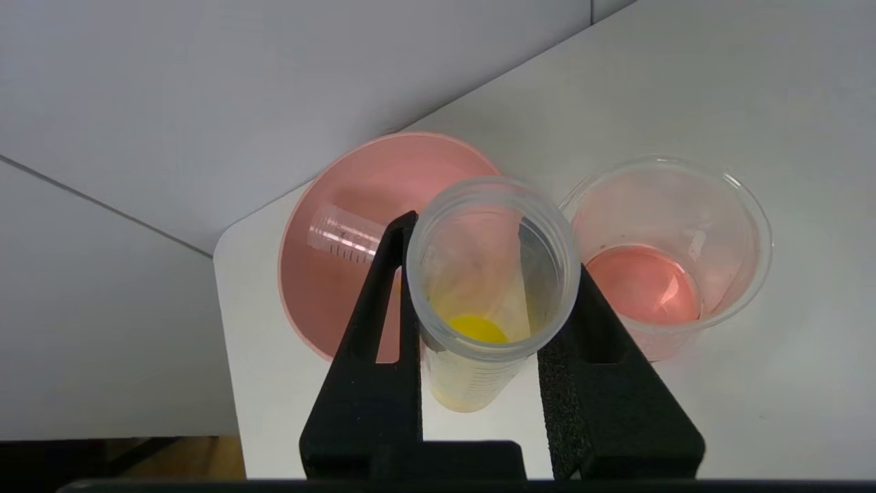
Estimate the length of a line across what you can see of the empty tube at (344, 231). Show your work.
Real size ≈ 2.9 cm
Endpoints: (336, 255), (352, 214)
Apparent size = sqrt((352 - 336)^2 + (255 - 214)^2) = 44 px
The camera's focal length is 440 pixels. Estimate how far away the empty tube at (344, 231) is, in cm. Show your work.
Distance from the camera = focal length * real size / apparent size = 440 * 2.9 / 44 = 29.0 cm
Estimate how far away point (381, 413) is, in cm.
6.9
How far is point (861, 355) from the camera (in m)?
0.233
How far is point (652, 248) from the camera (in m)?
0.280
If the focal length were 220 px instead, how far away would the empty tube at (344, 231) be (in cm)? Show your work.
Distance from the camera = focal length * real size / apparent size = 220 * 2.9 / 44 = 14.5 cm
